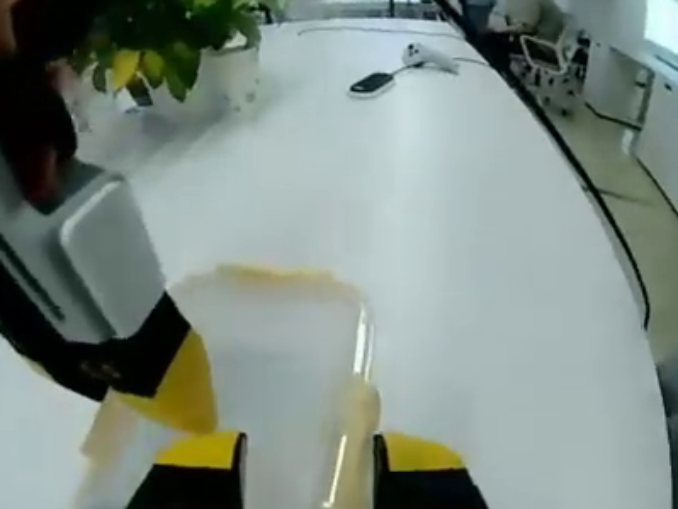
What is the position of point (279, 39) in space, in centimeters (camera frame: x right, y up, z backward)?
(-19.4, 76.0, -108.8)

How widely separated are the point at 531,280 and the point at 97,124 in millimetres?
831

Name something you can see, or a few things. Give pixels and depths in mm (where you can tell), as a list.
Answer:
- white table (485, 289): 262 mm
- potted green plant (174, 9): 363 mm
- clear plastic container (274, 357)
- dark phone (371, 83): 582 mm

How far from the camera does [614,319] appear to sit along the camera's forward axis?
0.749 feet

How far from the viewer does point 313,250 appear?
30.2 cm

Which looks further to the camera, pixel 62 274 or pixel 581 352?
pixel 581 352

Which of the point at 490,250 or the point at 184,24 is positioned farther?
the point at 184,24

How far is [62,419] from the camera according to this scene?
7.33 inches

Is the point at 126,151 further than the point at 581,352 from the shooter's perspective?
Yes

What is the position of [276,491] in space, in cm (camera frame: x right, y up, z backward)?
(-3.3, -13.1, -16.5)

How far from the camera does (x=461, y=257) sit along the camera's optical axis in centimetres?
28.7

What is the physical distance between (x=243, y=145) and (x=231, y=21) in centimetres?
20.4

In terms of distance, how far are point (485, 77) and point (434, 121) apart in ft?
1.06

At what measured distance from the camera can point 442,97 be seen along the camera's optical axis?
0.56m

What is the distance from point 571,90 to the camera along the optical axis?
2.38 meters

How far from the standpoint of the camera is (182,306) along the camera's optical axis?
26.4 cm

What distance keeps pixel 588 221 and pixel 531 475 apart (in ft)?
0.90

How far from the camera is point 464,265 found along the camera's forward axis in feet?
0.92
